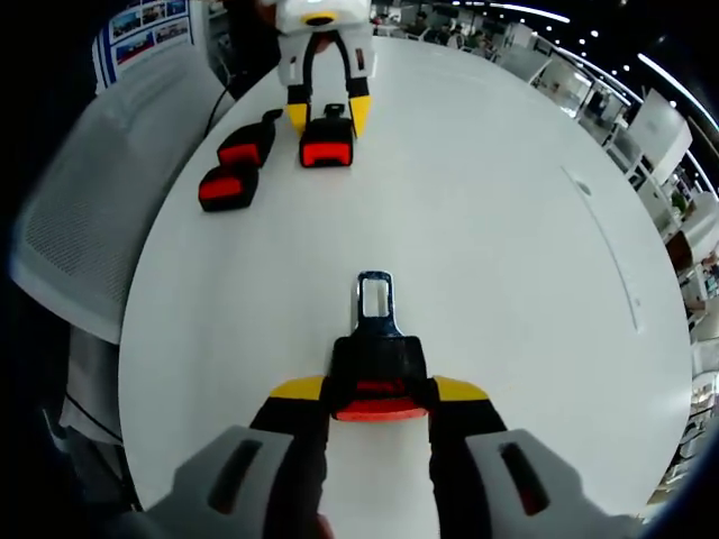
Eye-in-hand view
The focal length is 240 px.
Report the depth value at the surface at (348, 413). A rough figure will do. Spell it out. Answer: Ten centimetres
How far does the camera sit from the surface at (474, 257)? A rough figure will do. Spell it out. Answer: Seventeen centimetres
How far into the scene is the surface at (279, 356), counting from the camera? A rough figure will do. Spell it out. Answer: Thirteen centimetres
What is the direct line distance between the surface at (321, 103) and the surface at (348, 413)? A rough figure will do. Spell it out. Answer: Thirty-eight centimetres
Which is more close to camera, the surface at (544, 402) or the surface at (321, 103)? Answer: The surface at (544, 402)
